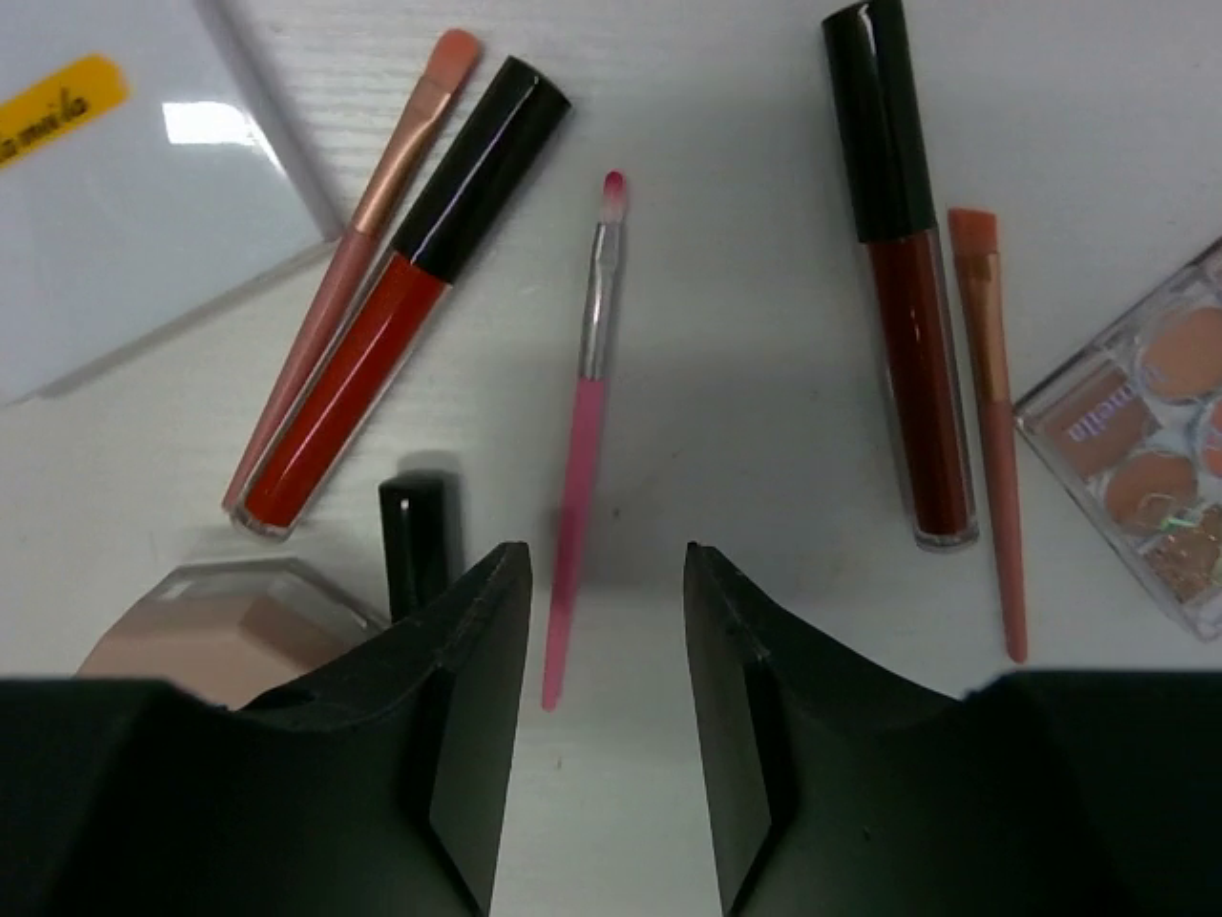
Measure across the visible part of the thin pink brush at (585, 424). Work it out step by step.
Actual size ≈ 11.9 cm
Edges: (553, 710), (615, 173)
Size in the image = sqrt((615 - 553)^2 + (710 - 173)^2) = 541 px
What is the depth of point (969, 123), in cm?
13.6
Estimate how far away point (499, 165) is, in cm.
12.9
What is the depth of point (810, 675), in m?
0.081
